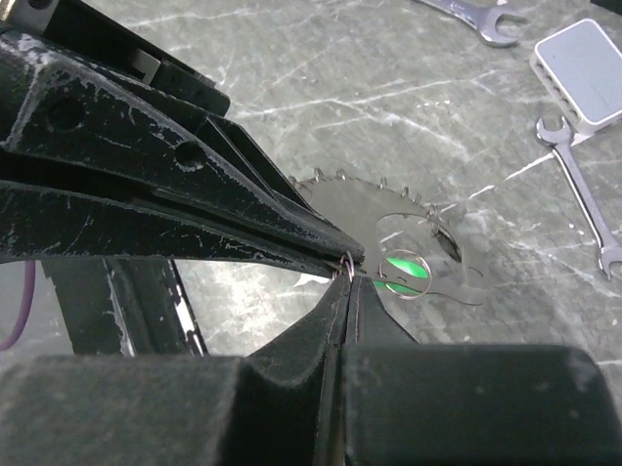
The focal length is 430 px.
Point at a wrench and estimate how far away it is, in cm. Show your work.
Position in the image: (557, 139)
Edge pixels: (552, 130), (617, 262)
Span in the image = sqrt((617 - 552)^2 + (262 - 130)^2) = 147 px
Physical span ≈ 14.0 cm
Depth = focal length * physical span / span in the image = 430 * 14.0 / 147 = 41.0 cm
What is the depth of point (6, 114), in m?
0.084
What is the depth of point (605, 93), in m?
0.403
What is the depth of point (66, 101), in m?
0.089
